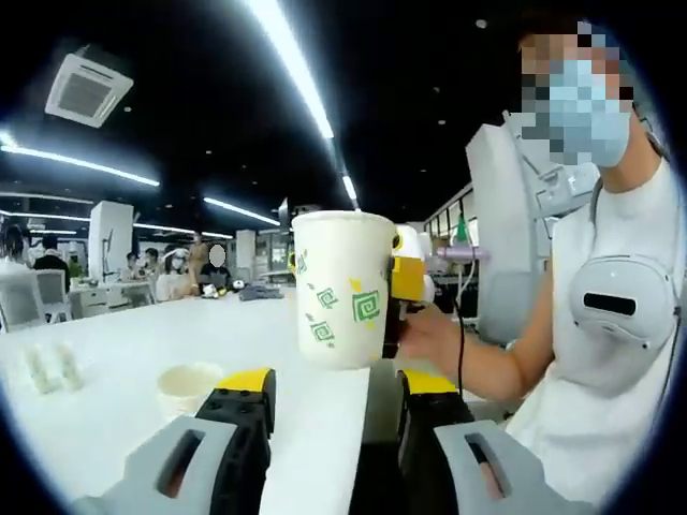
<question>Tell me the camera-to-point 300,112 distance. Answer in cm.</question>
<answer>221 cm.</answer>
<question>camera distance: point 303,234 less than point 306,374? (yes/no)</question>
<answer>yes</answer>
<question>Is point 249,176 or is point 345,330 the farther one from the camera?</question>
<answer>Point 249,176, by depth.</answer>
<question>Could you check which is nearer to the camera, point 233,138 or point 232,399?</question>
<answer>Looks like point 232,399.</answer>
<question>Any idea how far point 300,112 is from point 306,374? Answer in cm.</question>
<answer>I'd say 278 cm.</answer>
